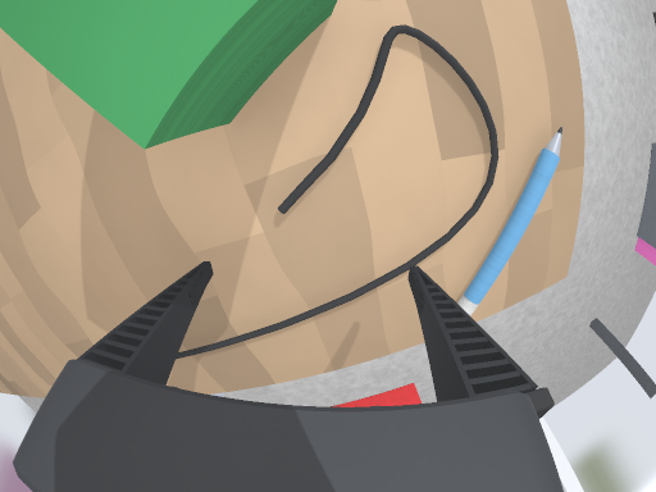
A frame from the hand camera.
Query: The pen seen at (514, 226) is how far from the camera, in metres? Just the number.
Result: 0.116
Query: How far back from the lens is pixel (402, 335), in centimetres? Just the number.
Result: 15.2
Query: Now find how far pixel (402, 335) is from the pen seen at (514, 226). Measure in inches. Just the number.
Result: 3.4
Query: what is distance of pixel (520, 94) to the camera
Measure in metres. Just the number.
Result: 0.093
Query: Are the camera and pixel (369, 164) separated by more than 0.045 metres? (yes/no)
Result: Yes.
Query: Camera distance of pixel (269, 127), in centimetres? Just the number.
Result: 9.4
